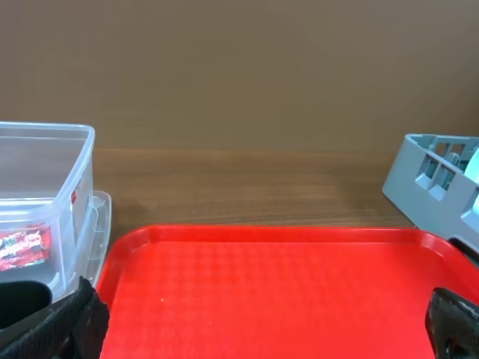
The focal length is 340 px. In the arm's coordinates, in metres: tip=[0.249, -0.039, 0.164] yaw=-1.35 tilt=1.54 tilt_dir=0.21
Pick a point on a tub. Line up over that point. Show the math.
Tub: at (39, 196)
Spot straight below the gripper: below the image
Gap right in the image ≈ -0.260 m
Gap up in the image ≈ 0.286 m
Image right, in the arm's axes = (cos(yaw), sin(yaw)) = (cos(-1.35), sin(-1.35)) = (0.219, -0.976)
Image up, in the arm's axes = (-sin(yaw), cos(yaw)) = (0.976, 0.219)
Move = gap right × image right + gap up × image up = -0.260 × (0.219, -0.976) + 0.286 × (0.976, 0.219) = (0.222, 0.316) m
Goal = tip + move = (0.249, -0.039) + (0.222, 0.316) = (0.471, 0.277) m
Length of the move = √(0.222² + 0.316²) = 0.386 m
Lined up already (within 0.02 m)? 0.386 ≥ 0.02, so no
